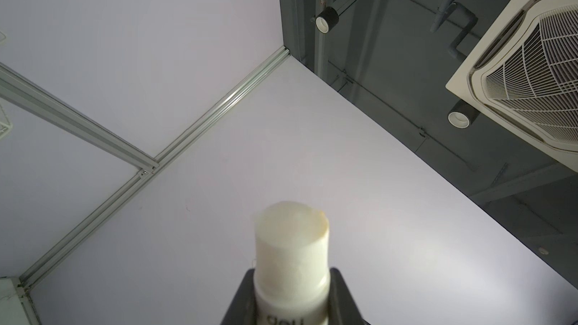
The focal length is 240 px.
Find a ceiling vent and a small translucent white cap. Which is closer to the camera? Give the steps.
Ceiling vent: at (552, 71), depth ≈ 129.5 cm
Small translucent white cap: at (282, 281), depth ≈ 6.9 cm
Compare the depths: 6.9 < 129.5
Closer: small translucent white cap
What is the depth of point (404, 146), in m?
0.712
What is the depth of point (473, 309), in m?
0.563
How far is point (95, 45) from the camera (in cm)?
43.2
